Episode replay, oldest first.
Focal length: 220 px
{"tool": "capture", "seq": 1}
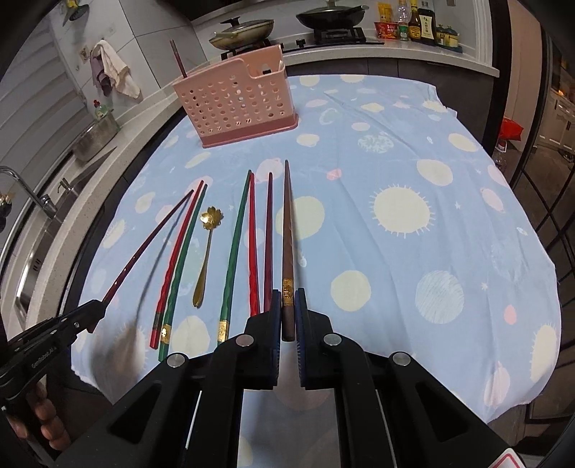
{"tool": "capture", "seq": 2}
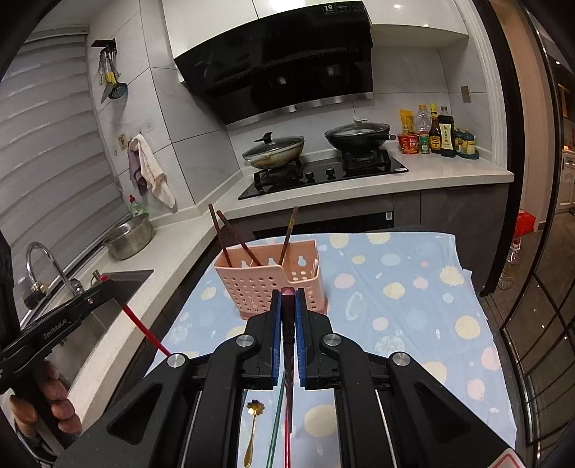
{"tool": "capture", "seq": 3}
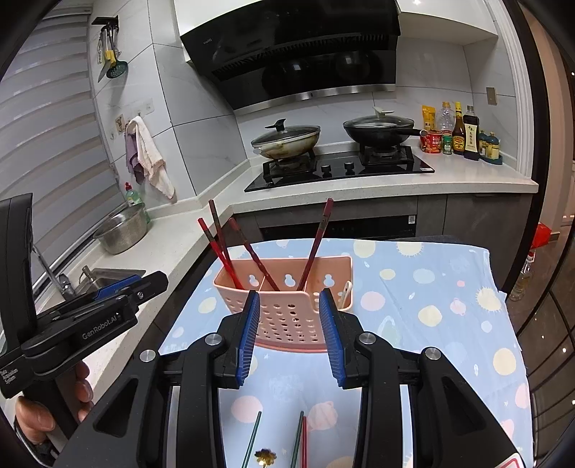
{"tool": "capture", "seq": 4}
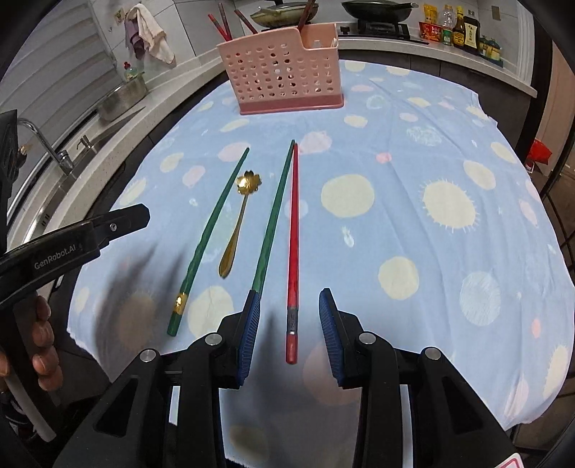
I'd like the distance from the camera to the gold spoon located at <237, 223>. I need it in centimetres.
20.9 centimeters
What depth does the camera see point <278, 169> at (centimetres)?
24.0 centimeters
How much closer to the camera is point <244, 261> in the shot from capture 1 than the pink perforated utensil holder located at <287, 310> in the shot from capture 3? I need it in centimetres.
6.1 centimeters
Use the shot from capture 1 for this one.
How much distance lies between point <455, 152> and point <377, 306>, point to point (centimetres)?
25.9 centimeters
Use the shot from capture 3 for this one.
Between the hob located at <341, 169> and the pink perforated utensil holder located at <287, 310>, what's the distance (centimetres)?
73.2 centimeters
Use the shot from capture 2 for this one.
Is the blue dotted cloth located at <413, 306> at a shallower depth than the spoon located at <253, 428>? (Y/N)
N
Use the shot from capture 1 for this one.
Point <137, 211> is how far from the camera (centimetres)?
32.0 centimeters
